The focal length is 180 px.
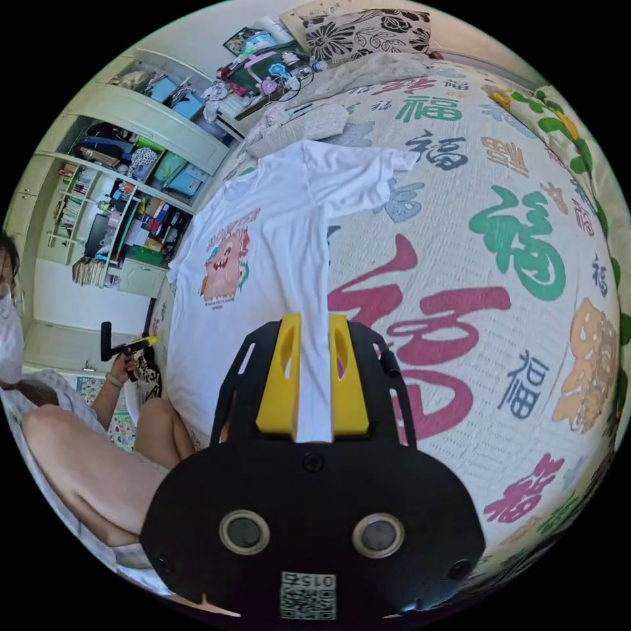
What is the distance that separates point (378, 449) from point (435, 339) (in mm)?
147

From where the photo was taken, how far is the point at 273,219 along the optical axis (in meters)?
0.297

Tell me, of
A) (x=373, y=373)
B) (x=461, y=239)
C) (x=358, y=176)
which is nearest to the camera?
(x=373, y=373)

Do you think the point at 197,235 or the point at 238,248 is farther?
the point at 197,235

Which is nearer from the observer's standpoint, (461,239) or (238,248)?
(461,239)

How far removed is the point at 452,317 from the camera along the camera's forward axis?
15.1cm

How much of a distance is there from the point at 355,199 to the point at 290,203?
126 mm

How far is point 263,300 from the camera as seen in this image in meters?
0.273

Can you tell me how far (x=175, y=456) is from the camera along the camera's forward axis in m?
0.325

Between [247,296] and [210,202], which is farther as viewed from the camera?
[210,202]

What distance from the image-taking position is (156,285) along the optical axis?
1.626 metres

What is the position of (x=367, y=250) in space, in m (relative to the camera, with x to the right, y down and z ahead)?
(0.060, -0.082, 0.206)

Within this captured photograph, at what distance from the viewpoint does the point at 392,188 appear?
201 mm

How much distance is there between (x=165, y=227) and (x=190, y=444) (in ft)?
7.810

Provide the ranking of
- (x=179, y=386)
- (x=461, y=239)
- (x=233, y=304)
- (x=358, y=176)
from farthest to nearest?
(x=179, y=386) > (x=233, y=304) > (x=358, y=176) > (x=461, y=239)

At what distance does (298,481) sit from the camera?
0.039 metres

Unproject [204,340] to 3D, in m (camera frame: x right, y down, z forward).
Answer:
(-0.240, 0.045, 0.351)

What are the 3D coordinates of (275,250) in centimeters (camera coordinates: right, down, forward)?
(-6.6, -11.1, 27.8)

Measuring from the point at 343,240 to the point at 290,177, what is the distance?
22.1 cm

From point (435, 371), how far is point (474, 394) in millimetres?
49

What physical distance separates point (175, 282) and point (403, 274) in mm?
699

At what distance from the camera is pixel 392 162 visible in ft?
0.667

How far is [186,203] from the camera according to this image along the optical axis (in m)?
1.524
